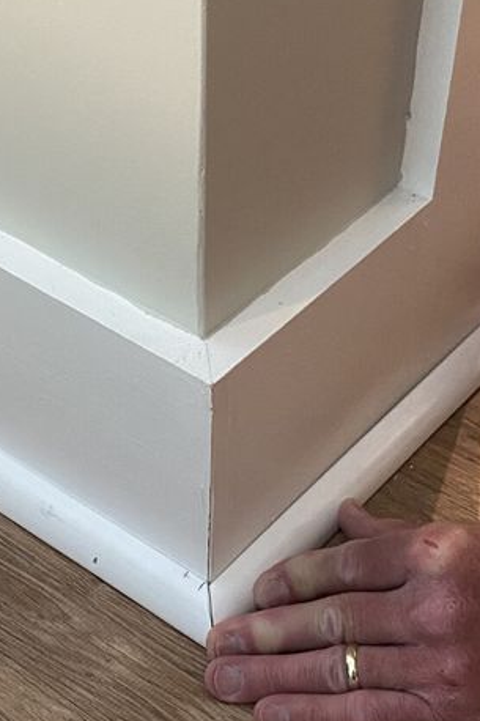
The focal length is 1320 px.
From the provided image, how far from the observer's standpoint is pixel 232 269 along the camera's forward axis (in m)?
0.64

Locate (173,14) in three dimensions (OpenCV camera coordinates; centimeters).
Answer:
(-3, -14, 54)

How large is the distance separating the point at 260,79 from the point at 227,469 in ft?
0.65

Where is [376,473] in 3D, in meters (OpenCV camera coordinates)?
(0.08, 0.07, 0.80)

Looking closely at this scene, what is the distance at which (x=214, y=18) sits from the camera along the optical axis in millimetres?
537

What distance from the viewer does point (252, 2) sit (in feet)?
1.82

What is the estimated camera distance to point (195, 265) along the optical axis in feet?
2.02

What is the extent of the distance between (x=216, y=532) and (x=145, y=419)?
75mm

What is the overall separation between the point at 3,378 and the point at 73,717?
19 cm

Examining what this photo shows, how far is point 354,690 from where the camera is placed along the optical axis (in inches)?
26.3

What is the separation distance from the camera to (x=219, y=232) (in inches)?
24.1

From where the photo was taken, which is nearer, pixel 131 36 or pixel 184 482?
pixel 131 36

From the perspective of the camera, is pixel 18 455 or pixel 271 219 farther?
pixel 18 455

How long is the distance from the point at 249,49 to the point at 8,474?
0.33m

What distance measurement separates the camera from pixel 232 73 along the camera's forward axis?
0.56 m

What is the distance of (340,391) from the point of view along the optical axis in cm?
76

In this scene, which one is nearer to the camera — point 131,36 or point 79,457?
point 131,36

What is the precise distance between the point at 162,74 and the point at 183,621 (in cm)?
31

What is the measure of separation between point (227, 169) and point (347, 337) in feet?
0.55

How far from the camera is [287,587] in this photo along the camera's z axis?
719 millimetres

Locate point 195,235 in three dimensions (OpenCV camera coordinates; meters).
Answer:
(-0.02, -0.06, 0.60)
